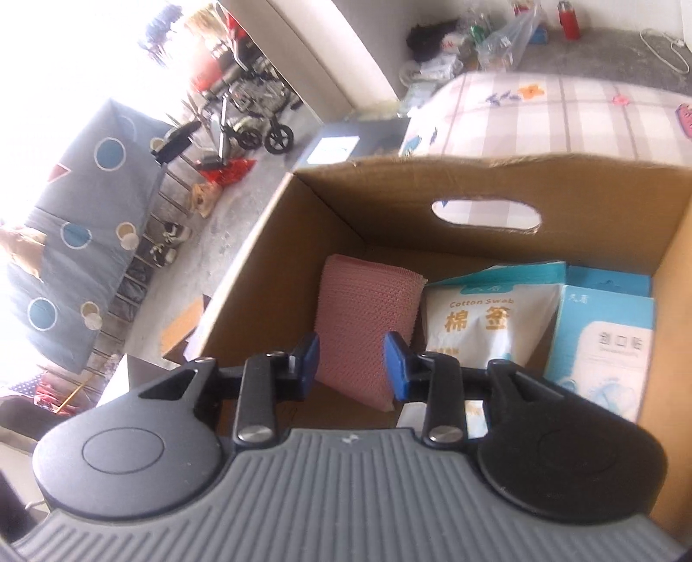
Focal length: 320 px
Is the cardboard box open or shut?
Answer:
The cardboard box is open at the top.
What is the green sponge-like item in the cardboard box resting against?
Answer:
The sponge-like item is pink, not green.
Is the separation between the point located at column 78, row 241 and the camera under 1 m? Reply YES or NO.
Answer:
NO.
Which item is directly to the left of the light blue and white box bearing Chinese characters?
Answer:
The packet labelled as cotton swabs is directly to the left of it.
